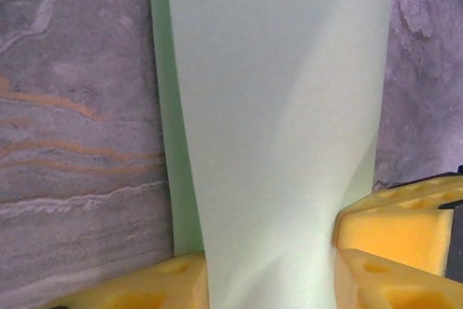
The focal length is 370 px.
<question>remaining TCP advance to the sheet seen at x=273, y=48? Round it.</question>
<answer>~4 centimetres</answer>
